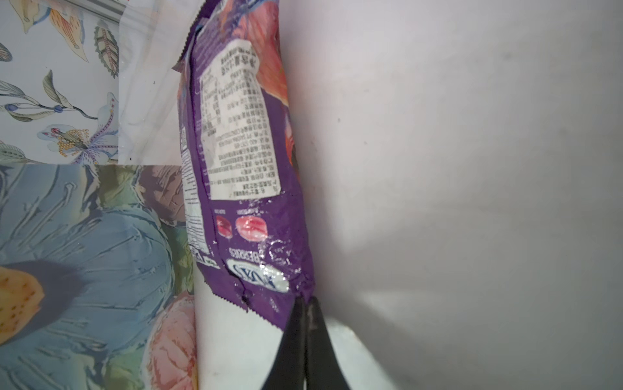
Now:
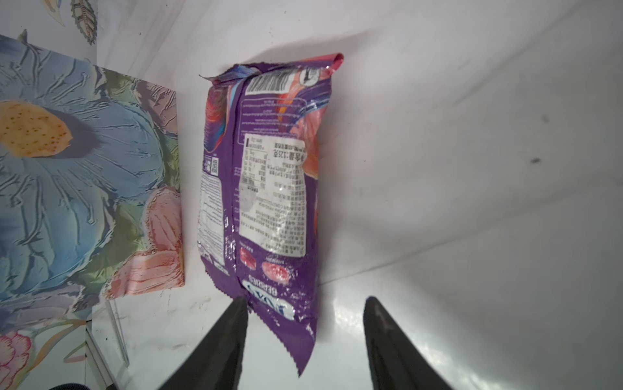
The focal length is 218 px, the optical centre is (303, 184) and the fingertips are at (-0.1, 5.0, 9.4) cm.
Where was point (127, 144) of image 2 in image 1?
[122, 269]
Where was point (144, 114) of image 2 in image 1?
[148, 214]
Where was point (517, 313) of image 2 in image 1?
out of view
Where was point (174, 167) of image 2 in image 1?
[187, 264]
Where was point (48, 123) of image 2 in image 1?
[8, 287]
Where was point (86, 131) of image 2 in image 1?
[66, 275]
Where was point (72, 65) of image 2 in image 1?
[53, 177]
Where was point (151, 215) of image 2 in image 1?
[154, 353]
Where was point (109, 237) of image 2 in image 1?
out of view
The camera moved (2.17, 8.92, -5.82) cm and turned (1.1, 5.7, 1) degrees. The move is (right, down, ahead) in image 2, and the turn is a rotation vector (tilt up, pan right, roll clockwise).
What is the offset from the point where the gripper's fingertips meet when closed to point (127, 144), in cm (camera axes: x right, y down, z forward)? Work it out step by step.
In image 1: (122, 269)
Lens distortion: small
With the camera's turn undone = (122, 269) rotated by (-1.1, -5.7, -1) degrees = (82, 286)
Shift in y = 286 - 144 = 142 px
Pixels from centre = 286 - 184 = 102 px
Depth = (focal length * move down - pixels from centre * move ahead) / shift = (218 * 8.92 - 102 * (-5.82)) / 142 = (1944.56 - (-593.64)) / 142 = 2538.2 / 142 = 17.9 cm
Right of the camera ~ -14.5 cm
Down from the camera ~ -3.1 cm
Offset = (right, down, depth) - fingertips = (-14.5, -3.1, 17.9) - (-0.1, 5.0, 9.4) = (-14.4, -8.1, 8.5) cm
Would the fingertips close on that exact spot? no
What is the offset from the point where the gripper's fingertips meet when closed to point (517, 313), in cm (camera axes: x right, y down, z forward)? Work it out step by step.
In image 1: out of view, so can't triangulate
Depth by eye ~ 8.3 cm
Right of the camera ~ 8.2 cm
Down from the camera ~ 4.6 cm
Offset = (right, down, depth) - fingertips = (8.2, 4.6, 8.3) - (-0.1, 5.0, 9.4) = (8.3, -0.4, -1.1) cm
Would the fingertips close on that exact spot? no
